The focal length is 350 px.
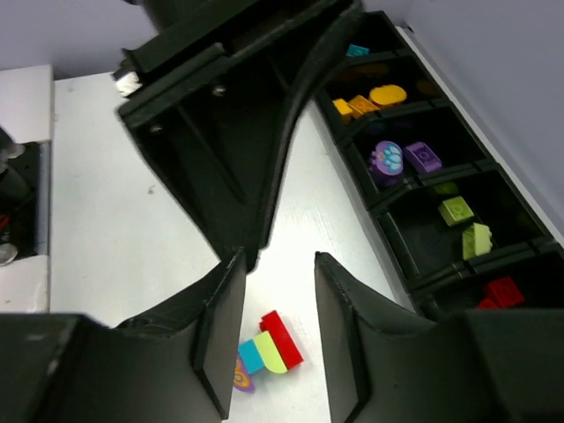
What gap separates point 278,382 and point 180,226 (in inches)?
9.30

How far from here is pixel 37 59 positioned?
0.609m

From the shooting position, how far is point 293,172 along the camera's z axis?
536 millimetres

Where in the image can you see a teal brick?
(357,50)

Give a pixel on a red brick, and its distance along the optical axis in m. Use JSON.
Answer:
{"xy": [500, 291], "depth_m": 0.427}

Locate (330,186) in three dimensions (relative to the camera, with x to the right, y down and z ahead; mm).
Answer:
(77, -36, 525)

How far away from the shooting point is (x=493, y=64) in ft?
1.905

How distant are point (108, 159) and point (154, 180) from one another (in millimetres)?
85

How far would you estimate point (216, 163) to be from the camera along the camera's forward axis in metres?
0.143

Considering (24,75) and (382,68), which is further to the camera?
(24,75)

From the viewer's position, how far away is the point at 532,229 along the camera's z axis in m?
0.420

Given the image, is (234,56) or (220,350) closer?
(220,350)

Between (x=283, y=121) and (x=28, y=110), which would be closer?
(x=283, y=121)

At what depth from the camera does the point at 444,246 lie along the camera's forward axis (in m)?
0.480

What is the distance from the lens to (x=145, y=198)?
0.500 m

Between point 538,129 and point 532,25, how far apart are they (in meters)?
0.151

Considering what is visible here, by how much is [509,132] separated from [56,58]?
806mm

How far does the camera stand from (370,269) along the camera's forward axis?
46.1 centimetres

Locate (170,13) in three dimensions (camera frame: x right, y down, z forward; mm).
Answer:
(-44, -80, 141)
